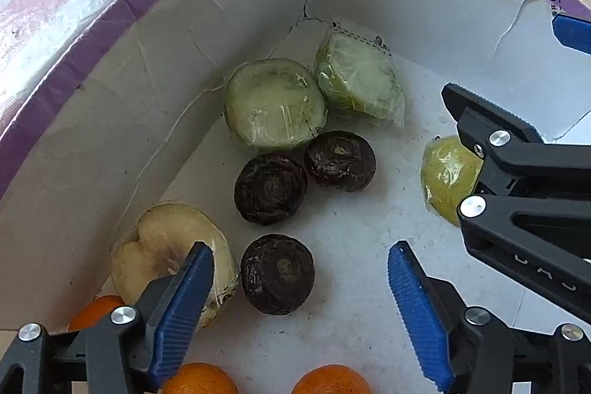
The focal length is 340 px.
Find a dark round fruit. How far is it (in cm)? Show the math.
Location: (278, 274)
Opposite edges: (239, 275), (315, 275)
Size in pixels = 315 - 239 = 76 px
Actual size: about 3.7 cm
Depth = focal length * actual size / size in pixels = 340 * 3.7 / 76 = 16.6 cm
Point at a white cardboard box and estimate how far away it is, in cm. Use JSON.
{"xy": [38, 150], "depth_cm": 9.8}
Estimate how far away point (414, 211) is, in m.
0.20
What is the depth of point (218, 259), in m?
0.15
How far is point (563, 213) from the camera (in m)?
0.07
